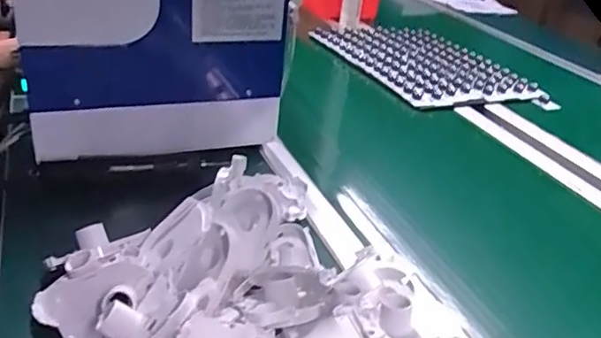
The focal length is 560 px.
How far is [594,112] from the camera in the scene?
1.275 metres

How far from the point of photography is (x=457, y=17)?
1.719 metres

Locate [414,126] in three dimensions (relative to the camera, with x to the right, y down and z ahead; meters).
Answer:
(0.225, -0.084, 1.095)

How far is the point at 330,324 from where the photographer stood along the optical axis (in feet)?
1.502

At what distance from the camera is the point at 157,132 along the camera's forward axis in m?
0.722

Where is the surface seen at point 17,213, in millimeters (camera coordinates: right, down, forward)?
(-372, 59, 731)

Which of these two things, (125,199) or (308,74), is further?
(308,74)

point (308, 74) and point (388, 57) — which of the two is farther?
point (308, 74)

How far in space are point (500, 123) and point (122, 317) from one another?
79.3 centimetres

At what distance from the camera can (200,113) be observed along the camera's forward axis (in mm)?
737

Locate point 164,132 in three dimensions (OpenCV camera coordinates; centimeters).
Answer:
(-17.7, -4.8, 72.5)

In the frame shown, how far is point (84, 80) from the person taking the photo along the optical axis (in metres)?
0.709

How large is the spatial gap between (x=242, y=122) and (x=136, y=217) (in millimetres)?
190

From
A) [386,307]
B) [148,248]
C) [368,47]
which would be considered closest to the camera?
[386,307]

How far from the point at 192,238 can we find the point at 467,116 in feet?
2.241

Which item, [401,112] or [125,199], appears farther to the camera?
[401,112]

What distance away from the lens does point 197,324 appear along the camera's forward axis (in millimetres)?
405

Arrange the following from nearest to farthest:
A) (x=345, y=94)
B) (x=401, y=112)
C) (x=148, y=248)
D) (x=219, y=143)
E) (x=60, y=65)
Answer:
(x=148, y=248) < (x=60, y=65) < (x=219, y=143) < (x=401, y=112) < (x=345, y=94)

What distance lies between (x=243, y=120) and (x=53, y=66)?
24.7cm

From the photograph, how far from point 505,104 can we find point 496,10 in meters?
0.778

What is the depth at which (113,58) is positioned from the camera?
0.679 meters

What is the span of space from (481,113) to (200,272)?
2.334 ft

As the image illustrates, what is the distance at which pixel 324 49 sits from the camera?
1.286 metres
